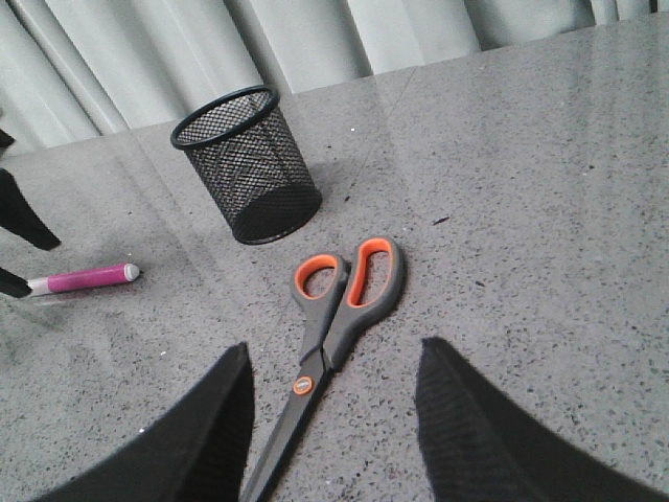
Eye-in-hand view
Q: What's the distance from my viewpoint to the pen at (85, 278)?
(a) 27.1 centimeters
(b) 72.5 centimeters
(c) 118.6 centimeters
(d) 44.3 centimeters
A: (d)
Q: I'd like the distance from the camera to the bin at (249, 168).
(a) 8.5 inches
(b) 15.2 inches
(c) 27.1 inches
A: (b)
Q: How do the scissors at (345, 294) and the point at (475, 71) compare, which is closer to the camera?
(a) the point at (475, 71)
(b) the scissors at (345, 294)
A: (b)
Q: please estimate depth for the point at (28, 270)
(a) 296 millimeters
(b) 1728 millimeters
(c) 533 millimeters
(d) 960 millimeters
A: (c)
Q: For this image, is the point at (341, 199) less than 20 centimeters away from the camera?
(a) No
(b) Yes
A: (a)
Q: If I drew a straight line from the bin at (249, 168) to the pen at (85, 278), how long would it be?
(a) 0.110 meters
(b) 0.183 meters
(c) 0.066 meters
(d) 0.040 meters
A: (b)
